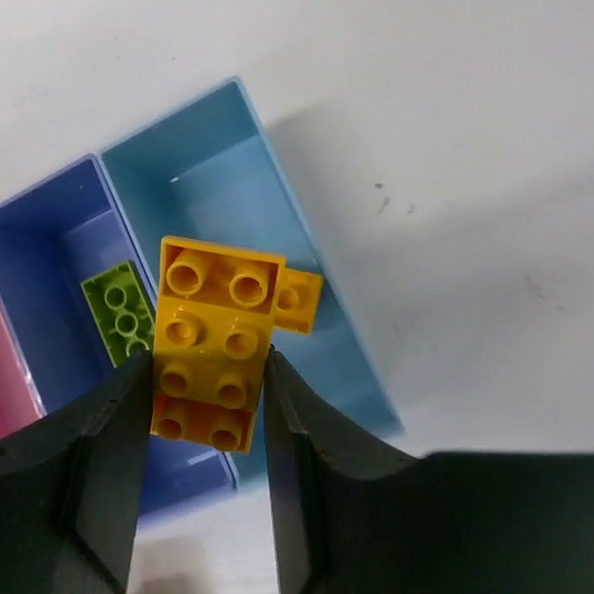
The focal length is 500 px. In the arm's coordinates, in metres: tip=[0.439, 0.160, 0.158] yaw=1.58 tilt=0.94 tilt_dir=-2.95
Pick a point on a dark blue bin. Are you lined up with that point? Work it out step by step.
Dark blue bin: at (38, 252)
Going straight down, the gripper lands at: (207, 363)
Error right in the picture ≈ -0.132 m
Error up in the picture ≈ 0.051 m
Picture right, in the arm's axes = (cos(yaw), sin(yaw)) = (cos(1.58), sin(1.58)) = (-0.009, 1.000)
Picture up, in the arm's axes = (-sin(yaw), cos(yaw)) = (-1.000, -0.009)
Move = error right × picture right + error up × picture up = -0.132 × (-0.009, 1.000) + 0.051 × (-1.000, -0.009) = (-0.050, -0.132) m
New position = tip + move = (0.439, 0.160) + (-0.050, -0.132) = (0.389, 0.028) m
Distance to move = √((-0.050)² + (-0.132)²) = 0.141 m
Lined up (within 0.02 m)? 0.141 ≥ 0.02, so no
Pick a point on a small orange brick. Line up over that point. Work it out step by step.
Small orange brick: at (302, 299)
Going straight down, the gripper lands at: (207, 363)
Error right in the picture ≈ 0.016 m
Error up in the picture ≈ 0.024 m
Picture right, in the arm's axes = (cos(yaw), sin(yaw)) = (cos(1.58), sin(1.58)) = (-0.009, 1.000)
Picture up, in the arm's axes = (-sin(yaw), cos(yaw)) = (-1.000, -0.009)
Move = error right × picture right + error up × picture up = 0.016 × (-0.009, 1.000) + 0.024 × (-1.000, -0.009) = (-0.024, 0.016) m
New position = tip + move = (0.439, 0.160) + (-0.024, 0.016) = (0.415, 0.176) m
Distance to move = √((-0.024)² + 0.016²) = 0.029 m
Lined up before moving (within 0.02 m)? 0.029 ≥ 0.02, so no
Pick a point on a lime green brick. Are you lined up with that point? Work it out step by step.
Lime green brick: at (119, 316)
Going straight down, the gripper lands at: (207, 363)
Error right in the picture ≈ -0.082 m
Error up in the picture ≈ 0.015 m
Picture right, in the arm's axes = (cos(yaw), sin(yaw)) = (cos(1.58), sin(1.58)) = (-0.009, 1.000)
Picture up, in the arm's axes = (-sin(yaw), cos(yaw)) = (-1.000, -0.009)
Move = error right × picture right + error up × picture up = -0.082 × (-0.009, 1.000) + 0.015 × (-1.000, -0.009) = (-0.014, -0.082) m
New position = tip + move = (0.439, 0.160) + (-0.014, -0.082) = (0.425, 0.078) m
Distance to move = √((-0.014)² + (-0.082)²) = 0.083 m
Lined up (within 0.02 m)? 0.083 ≥ 0.02, so no
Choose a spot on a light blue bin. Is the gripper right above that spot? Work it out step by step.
Light blue bin: at (229, 176)
Going straight down, the gripper lands at: (207, 363)
Error right in the picture ≈ -0.026 m, ignoring height (the point only appears right of the landing spot because of the viewpoint)
Error up in the picture ≈ 0.095 m
Picture right, in the arm's axes = (cos(yaw), sin(yaw)) = (cos(1.58), sin(1.58)) = (-0.009, 1.000)
Picture up, in the arm's axes = (-sin(yaw), cos(yaw)) = (-1.000, -0.009)
Move = error right × picture right + error up × picture up = -0.026 × (-0.009, 1.000) + 0.095 × (-1.000, -0.009) = (-0.095, -0.027) m
New position = tip + move = (0.439, 0.160) + (-0.095, -0.027) = (0.344, 0.133) m
Distance to move = √((-0.095)² + (-0.027)²) = 0.099 m
Lined up (within 0.02 m)? 0.099 ≥ 0.02, so no
